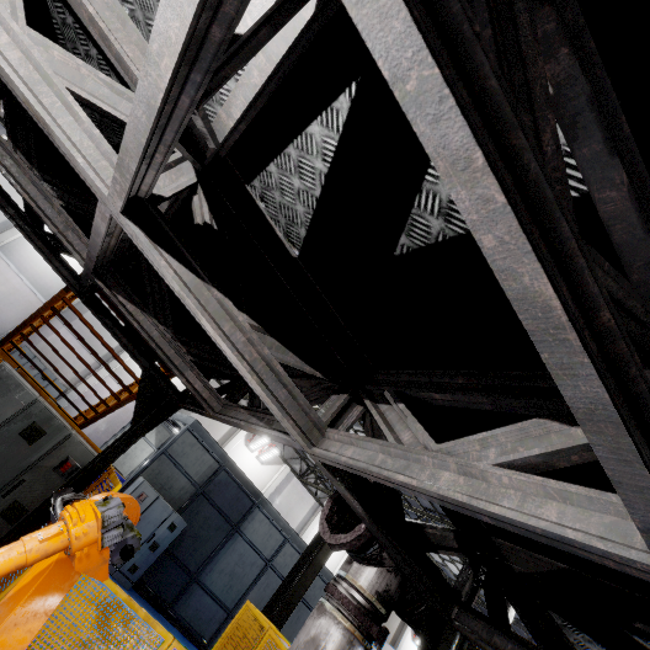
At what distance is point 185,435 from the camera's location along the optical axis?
45.7 feet

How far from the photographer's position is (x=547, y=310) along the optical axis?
84cm

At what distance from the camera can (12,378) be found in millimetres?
5643

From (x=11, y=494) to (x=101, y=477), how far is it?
1.08m

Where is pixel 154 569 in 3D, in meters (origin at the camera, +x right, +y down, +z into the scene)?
(-5.45, 7.75, 13.13)

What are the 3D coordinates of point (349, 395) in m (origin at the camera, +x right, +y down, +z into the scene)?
(0.18, 0.51, 2.95)

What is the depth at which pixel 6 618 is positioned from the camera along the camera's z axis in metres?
2.44

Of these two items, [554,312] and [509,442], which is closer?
[554,312]

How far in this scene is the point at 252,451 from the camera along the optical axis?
25.1 metres

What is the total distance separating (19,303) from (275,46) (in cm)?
2308

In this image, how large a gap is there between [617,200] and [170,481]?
14892 millimetres

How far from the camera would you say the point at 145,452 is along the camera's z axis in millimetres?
20166

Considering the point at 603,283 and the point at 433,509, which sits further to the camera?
the point at 433,509

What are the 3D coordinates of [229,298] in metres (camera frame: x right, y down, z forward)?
(-0.62, -0.18, 2.55)

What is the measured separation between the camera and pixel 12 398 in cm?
563

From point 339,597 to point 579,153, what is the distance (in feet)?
10.9

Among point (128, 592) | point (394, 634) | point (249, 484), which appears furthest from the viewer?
point (394, 634)

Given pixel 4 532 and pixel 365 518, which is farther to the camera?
pixel 4 532

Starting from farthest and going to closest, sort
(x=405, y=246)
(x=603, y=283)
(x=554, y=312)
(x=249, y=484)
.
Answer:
(x=249, y=484)
(x=405, y=246)
(x=603, y=283)
(x=554, y=312)

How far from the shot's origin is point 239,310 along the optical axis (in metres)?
2.58

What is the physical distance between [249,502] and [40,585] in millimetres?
13395

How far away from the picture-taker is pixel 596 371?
86 centimetres

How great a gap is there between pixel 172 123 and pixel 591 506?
2131mm
